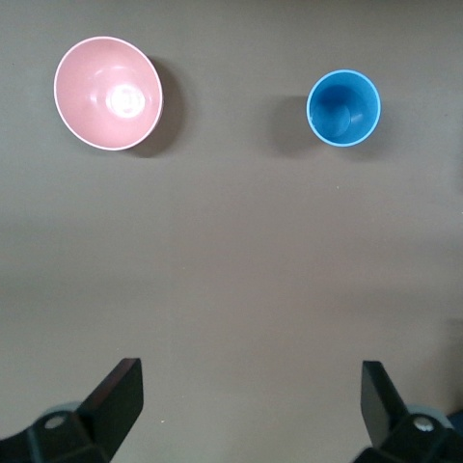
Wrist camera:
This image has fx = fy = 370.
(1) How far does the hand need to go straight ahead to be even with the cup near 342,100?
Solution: 35.9 cm forward.
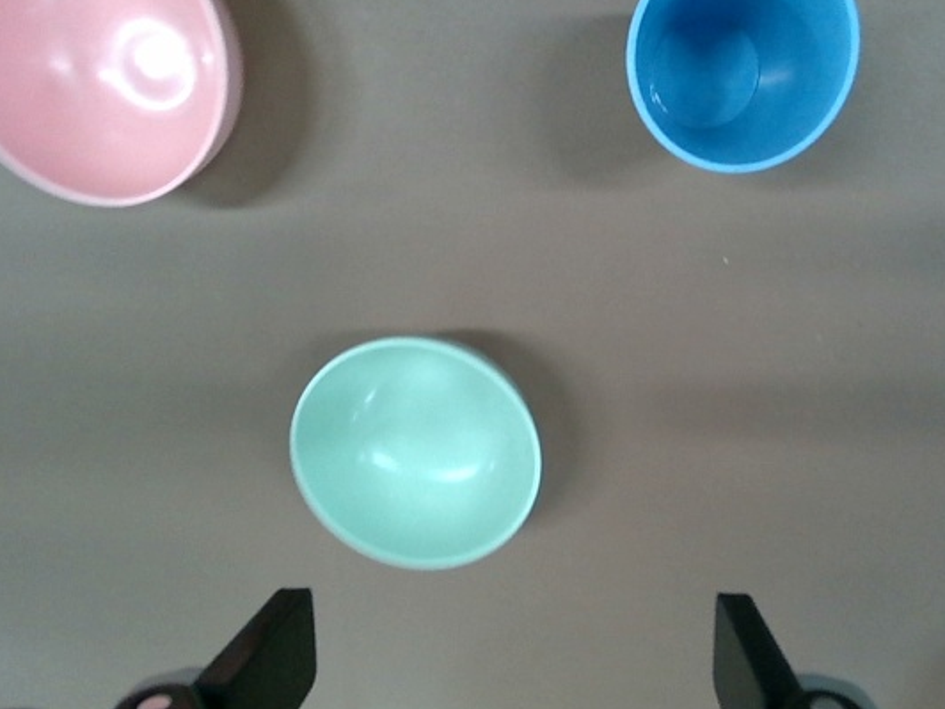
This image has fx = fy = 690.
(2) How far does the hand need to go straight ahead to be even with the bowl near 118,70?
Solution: 21.2 cm forward.
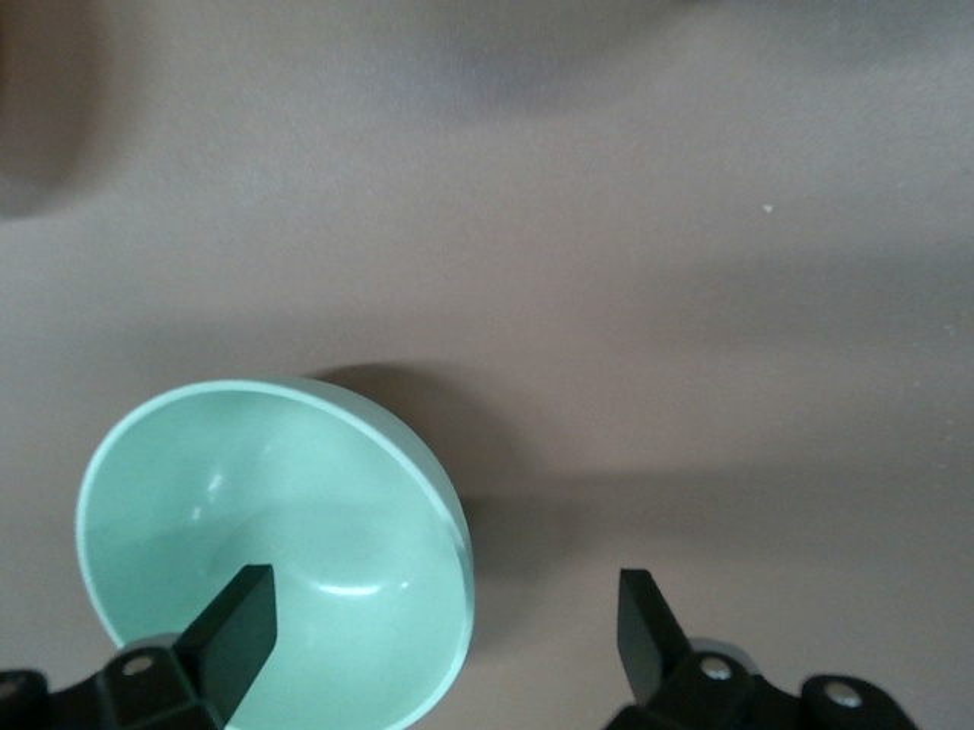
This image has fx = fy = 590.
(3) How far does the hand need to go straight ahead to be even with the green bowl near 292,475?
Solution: 7.3 cm forward.
